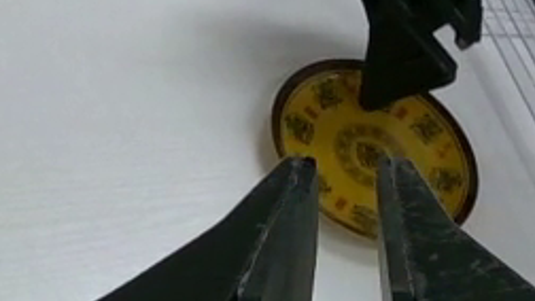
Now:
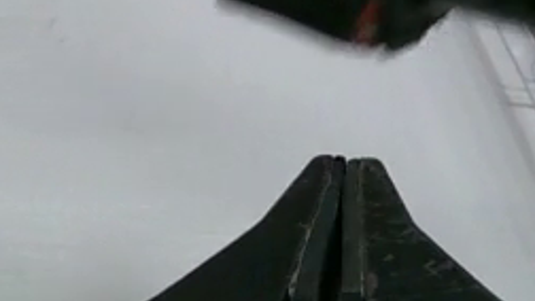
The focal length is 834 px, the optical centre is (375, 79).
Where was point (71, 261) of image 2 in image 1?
[13, 239]
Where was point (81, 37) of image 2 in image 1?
[8, 0]
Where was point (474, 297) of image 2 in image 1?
on the gripper
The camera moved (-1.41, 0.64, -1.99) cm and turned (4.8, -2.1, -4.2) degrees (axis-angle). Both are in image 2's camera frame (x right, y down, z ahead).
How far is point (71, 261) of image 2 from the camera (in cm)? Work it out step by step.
Match in image 1: (13, 239)
Lens distortion: small
With the camera's turn undone = (13, 239) rotated by (-4.8, 2.1, 4.2) degrees = (29, 283)
Disparity in x = 29 - 71 = -42 px
Pixels from centre = 29 - 375 = -346 px
Depth = (focal length × move right - pixels from centre × move ahead) / disparity = (834 × (-1.41) - (-346) × (-1.99)) / (-42) = (-1175.94 - 688.54) / (-42) = -1864.48 / (-42) = 44.4 cm
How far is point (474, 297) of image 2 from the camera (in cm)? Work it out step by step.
Match in image 1: it moves with the camera, so can't triangulate
Depth ≈ 8.4 cm
